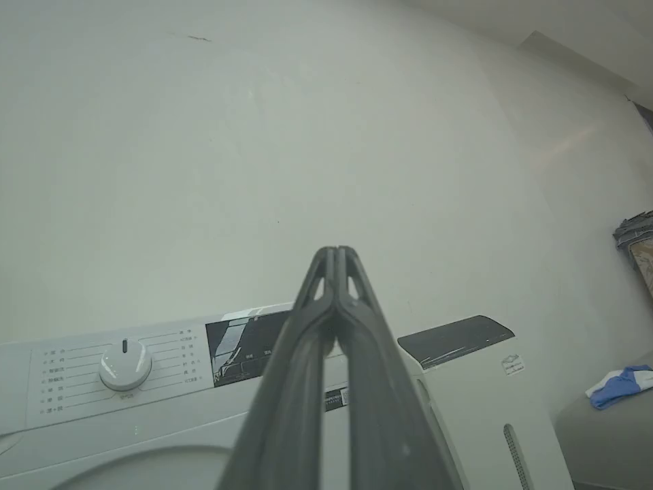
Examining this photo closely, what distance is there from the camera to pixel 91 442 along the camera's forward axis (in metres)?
0.37

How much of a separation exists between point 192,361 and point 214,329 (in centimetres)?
5.0

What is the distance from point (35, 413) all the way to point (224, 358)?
0.21 meters

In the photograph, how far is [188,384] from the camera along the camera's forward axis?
16.96 inches

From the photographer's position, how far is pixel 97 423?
0.38 m

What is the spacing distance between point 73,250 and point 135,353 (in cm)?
18.3

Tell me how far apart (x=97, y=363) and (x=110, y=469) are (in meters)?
0.12

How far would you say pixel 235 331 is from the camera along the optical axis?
491 mm

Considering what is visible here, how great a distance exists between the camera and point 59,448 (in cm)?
35.8

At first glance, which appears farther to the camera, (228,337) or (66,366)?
(228,337)

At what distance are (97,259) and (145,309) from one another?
0.327 ft

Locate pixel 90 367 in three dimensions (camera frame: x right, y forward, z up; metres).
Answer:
(-0.281, 0.401, -0.146)

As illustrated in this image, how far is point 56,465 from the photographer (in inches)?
13.87

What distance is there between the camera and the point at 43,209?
47.4cm

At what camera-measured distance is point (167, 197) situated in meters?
0.54

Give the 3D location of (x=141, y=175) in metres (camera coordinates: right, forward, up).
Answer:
(-0.297, 0.536, 0.111)

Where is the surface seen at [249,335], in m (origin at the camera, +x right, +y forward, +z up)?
(-0.113, 0.494, -0.132)

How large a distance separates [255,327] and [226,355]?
0.06m

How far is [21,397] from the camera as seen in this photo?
14.34 inches
